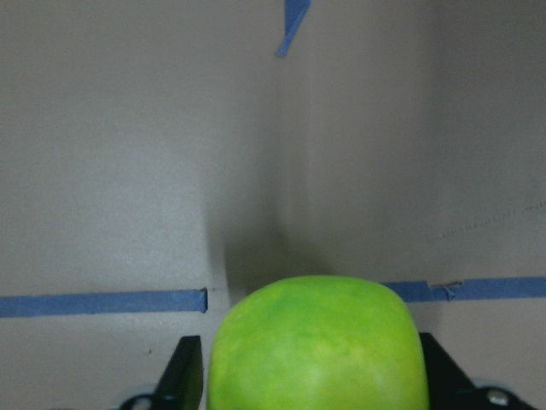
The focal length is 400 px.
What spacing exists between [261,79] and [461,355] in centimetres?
15.0

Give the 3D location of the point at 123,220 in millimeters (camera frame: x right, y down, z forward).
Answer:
(-64, 7, 167)

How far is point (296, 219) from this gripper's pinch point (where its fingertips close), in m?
0.05

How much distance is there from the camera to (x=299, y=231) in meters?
0.17

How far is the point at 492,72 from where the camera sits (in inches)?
6.08

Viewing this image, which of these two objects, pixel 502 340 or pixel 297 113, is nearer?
pixel 297 113

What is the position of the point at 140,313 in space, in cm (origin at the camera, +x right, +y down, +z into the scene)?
(-6.0, 4.8, 17.6)

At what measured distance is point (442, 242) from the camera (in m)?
0.17

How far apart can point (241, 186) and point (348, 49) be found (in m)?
0.07

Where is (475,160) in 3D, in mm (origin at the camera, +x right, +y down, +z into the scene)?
(82, -18, 161)

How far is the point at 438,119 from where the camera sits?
6.22 inches

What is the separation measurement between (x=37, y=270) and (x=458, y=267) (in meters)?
0.18

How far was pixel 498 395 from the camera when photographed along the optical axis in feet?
0.34

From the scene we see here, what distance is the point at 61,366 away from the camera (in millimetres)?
181

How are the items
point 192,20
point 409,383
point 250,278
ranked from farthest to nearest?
point 250,278 → point 192,20 → point 409,383

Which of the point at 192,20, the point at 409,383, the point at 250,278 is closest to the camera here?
the point at 409,383

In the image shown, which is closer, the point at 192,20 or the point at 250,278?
the point at 192,20

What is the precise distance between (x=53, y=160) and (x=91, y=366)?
0.309 feet

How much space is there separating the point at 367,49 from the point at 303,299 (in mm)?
97

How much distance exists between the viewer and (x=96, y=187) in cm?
16.4

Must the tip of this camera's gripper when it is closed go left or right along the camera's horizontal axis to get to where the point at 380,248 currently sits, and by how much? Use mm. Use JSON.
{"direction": "right", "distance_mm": 33}

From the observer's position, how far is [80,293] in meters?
0.17

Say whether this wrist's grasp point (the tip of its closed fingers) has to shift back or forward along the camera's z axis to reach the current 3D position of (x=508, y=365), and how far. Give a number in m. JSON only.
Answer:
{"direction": "forward", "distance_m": 0.021}

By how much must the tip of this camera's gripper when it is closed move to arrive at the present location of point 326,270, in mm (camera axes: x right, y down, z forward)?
(11, -29, 11)

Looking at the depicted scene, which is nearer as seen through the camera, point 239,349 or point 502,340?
point 239,349

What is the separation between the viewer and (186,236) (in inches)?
6.62

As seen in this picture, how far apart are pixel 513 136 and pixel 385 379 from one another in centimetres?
11.0
